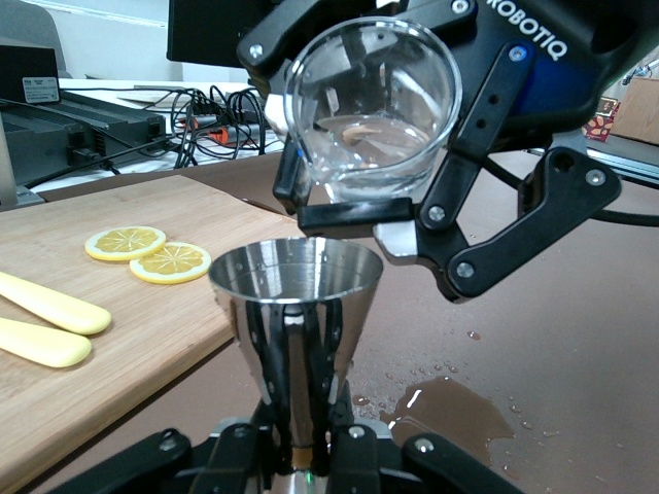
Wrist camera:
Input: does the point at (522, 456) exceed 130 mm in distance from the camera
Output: yep
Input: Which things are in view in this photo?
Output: The photo shows robotic grippers, a clear glass, a shiny metal cup, a wooden board, fruit slices, two yellow handles, black cables and a puddle of liquid.
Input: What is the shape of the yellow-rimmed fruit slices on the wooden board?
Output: Round and flat
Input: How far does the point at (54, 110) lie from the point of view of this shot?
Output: 509 mm
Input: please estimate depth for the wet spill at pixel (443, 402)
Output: 258 mm
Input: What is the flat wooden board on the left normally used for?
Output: It is normally used as a surface for cutting and preparing food.
